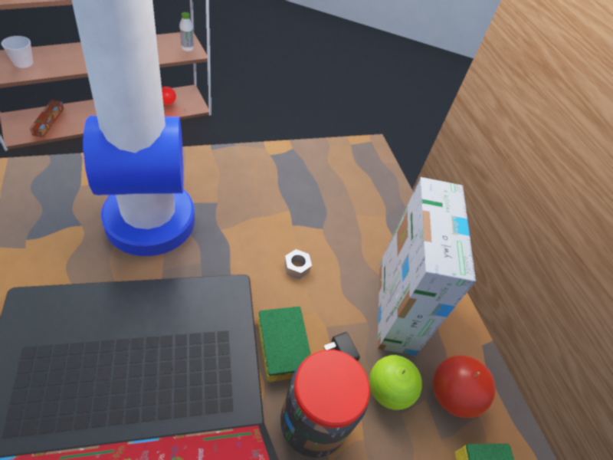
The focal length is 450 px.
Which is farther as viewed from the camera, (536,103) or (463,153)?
(463,153)

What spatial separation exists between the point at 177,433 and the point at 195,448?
0.065 m

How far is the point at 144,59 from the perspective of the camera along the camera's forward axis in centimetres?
52.2

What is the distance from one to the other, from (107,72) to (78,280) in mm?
318

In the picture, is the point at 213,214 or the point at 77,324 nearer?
the point at 77,324

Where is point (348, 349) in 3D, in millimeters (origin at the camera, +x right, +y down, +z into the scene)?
(60, 170, 648)

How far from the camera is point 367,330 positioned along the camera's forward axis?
0.689 m

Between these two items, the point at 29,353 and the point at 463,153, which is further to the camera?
the point at 463,153

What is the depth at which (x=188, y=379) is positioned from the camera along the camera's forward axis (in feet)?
1.945

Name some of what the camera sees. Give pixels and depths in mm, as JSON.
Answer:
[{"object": "nut", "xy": [299, 258], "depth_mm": 742}, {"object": "plug", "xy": [343, 345], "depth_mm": 651}, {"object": "box", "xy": [424, 267], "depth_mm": 519}, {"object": "sponge", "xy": [283, 341], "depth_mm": 627}]

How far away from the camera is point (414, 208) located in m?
0.615

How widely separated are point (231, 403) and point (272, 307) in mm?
158

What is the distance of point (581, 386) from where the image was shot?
746mm

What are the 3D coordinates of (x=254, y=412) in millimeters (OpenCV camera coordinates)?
(-66, 233, 579)

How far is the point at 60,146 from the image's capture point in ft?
5.954

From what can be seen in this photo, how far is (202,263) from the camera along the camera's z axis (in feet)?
2.365

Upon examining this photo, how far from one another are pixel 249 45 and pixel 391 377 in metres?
2.285

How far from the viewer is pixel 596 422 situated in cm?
72.6
